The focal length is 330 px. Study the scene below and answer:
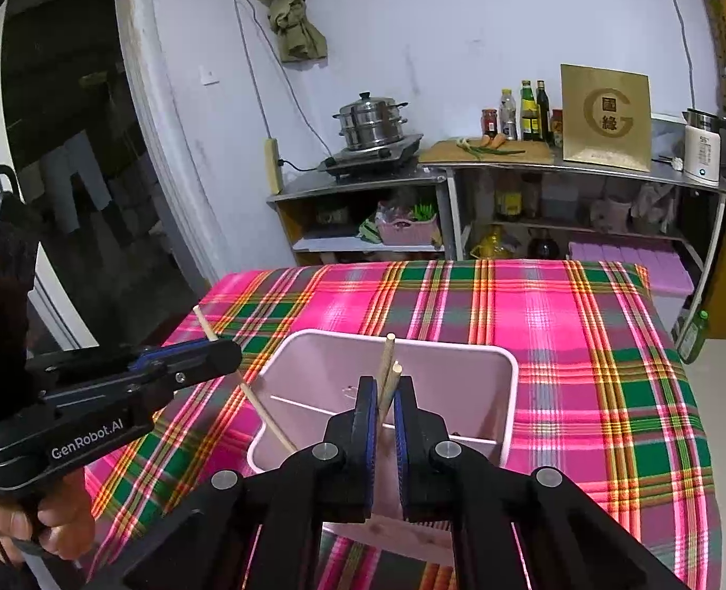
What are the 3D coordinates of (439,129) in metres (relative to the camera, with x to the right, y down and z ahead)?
(0.329, -0.741, 1.288)

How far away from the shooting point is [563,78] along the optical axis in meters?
0.65

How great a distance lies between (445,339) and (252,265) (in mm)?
1083

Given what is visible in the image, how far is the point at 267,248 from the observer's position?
4.390ft

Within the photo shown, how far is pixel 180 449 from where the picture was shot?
318 mm

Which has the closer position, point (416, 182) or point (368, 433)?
point (368, 433)

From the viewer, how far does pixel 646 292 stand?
34.2cm

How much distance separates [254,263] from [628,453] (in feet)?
4.36

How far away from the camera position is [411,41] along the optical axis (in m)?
1.08

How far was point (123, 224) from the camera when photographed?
232.3 centimetres

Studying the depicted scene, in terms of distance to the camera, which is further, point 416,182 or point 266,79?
point 266,79

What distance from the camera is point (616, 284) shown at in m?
0.36

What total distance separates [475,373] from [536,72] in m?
1.38

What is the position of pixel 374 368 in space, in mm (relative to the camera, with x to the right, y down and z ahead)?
(7, 48, 207)

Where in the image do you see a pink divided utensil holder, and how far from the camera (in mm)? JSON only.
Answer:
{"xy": [458, 358], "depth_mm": 176}

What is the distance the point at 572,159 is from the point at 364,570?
1.08 meters

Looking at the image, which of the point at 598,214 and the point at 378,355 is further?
the point at 598,214

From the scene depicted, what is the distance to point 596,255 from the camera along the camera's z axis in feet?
3.32
